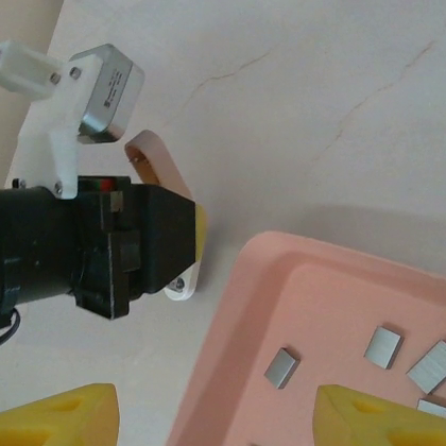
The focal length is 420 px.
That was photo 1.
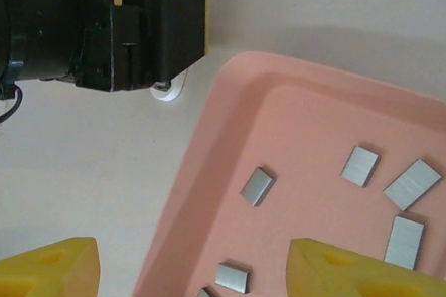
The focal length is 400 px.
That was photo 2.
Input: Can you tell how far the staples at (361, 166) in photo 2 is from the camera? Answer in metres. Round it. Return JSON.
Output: {"value_m": 0.20}
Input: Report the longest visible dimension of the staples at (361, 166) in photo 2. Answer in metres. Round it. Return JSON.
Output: {"value_m": 0.02}
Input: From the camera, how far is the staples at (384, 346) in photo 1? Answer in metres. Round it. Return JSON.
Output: {"value_m": 0.20}
